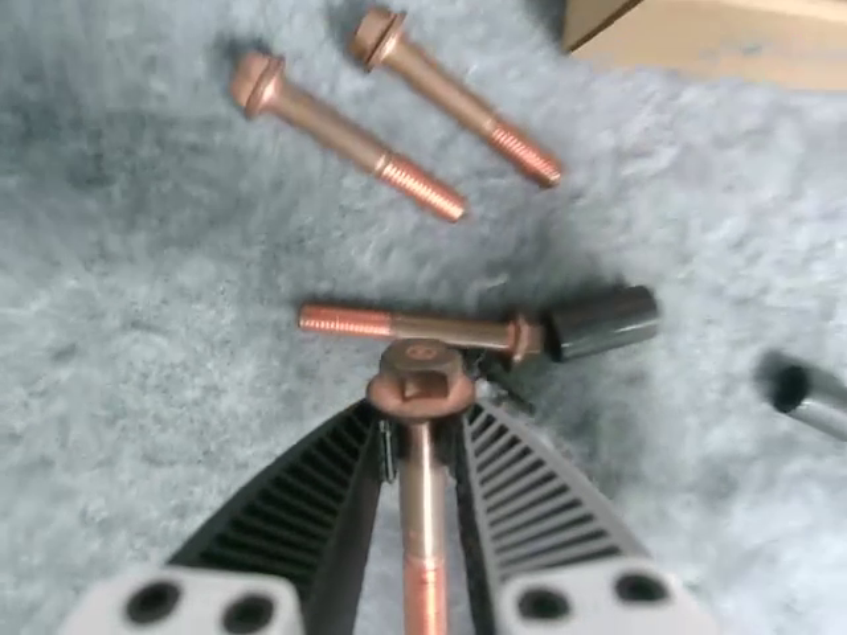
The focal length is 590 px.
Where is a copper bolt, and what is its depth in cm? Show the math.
Position in the image: (260, 89)
Edge pixels: (234, 72), (427, 172)
Size in pixels = sqrt((427 - 234)^2 + (172 - 72)^2) = 217 px
Real size ≈ 5.9 cm
Depth = focal length * real size / size in pixels = 590 * 5.9 / 217 = 16.0 cm
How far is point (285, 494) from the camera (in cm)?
9.8
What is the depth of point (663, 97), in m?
0.20
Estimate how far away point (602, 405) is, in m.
0.20
